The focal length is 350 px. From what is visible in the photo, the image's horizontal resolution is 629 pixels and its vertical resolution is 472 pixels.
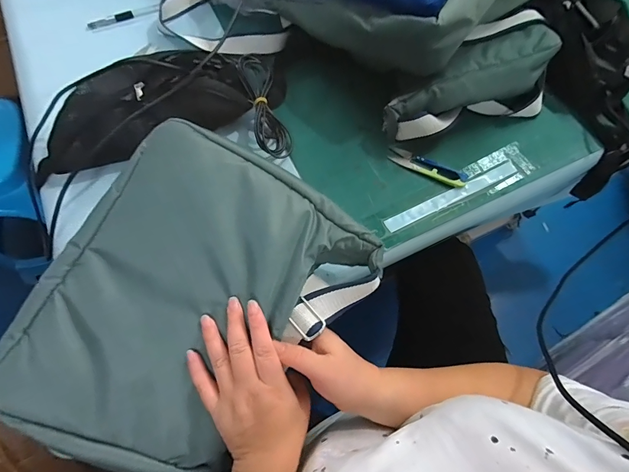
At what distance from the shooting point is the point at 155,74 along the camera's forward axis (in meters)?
0.478

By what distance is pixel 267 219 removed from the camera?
37.1 cm

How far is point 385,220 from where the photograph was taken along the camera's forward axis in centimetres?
47.0

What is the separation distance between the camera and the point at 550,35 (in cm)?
48.4

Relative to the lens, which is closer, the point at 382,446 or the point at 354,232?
the point at 382,446

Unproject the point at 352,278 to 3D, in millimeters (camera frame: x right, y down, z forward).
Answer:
(49, 55, 449)

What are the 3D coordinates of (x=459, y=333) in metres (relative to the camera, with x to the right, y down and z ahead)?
(0.255, 0.170, 0.603)

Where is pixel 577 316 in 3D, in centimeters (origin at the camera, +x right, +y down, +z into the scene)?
(86.1, 26.4, 110.5)

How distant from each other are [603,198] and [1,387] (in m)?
1.596

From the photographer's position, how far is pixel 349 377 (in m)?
0.335

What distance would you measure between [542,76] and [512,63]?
96 mm

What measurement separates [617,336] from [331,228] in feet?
3.214

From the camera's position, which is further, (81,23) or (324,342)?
(81,23)

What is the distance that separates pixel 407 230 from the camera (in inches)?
18.30

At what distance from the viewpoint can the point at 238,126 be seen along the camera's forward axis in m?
0.544

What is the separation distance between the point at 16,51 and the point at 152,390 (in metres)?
0.618

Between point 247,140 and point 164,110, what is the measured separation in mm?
116

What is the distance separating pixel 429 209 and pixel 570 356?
0.816m

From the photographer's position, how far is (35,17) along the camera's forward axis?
0.629 m

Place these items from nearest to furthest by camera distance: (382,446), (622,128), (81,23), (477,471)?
(477,471) < (382,446) < (622,128) < (81,23)

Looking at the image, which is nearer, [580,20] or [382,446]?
[382,446]

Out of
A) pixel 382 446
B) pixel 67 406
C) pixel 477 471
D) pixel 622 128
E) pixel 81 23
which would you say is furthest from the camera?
pixel 81 23

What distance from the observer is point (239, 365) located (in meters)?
0.332
